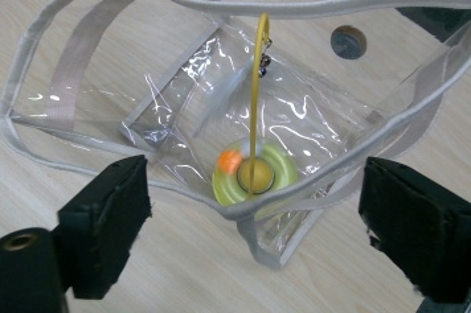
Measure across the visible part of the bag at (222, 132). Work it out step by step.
True span ≈ 30.4 cm
Opposite edges: (0, 132), (424, 132)
Span in pixels = 424 - 0 = 424 px
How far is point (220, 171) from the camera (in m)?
0.30
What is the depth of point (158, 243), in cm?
32.2
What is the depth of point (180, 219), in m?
0.33
